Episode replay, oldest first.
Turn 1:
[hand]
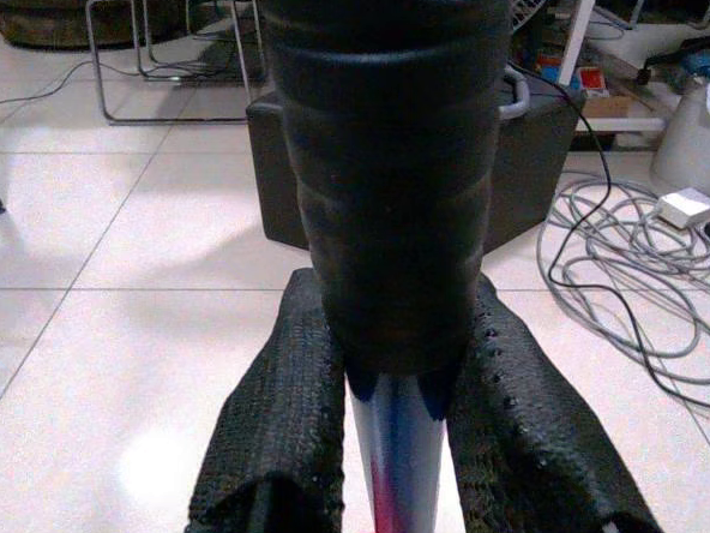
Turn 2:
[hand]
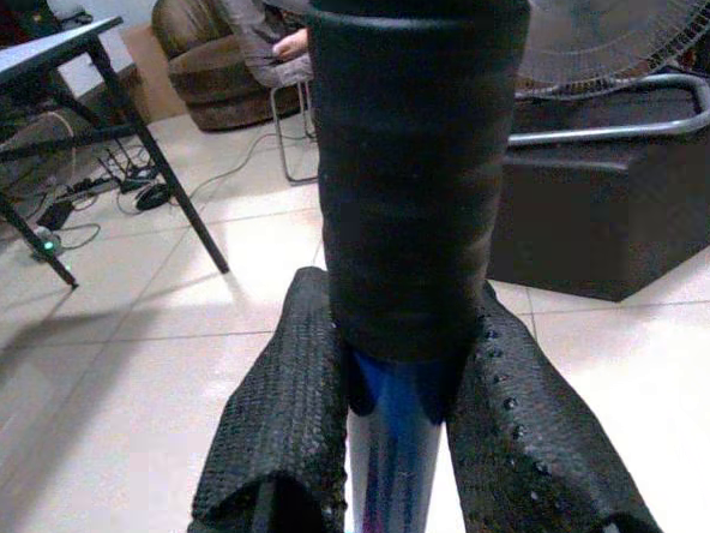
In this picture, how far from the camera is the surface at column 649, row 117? 86.3 cm
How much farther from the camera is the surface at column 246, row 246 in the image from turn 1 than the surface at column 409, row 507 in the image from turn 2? 96.7 cm
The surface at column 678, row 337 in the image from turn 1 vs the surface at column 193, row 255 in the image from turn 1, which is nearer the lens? the surface at column 678, row 337 in the image from turn 1
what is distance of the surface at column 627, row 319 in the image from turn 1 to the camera 93.4 cm
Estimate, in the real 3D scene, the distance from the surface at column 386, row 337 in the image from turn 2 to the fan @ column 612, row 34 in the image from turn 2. 94.9 cm
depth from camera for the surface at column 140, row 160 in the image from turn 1 133.9 cm
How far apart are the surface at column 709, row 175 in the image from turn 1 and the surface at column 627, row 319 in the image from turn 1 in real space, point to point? 52.7 cm
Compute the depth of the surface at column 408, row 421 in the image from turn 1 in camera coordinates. 8.2 cm
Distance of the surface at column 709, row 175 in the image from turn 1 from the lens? 116.8 cm
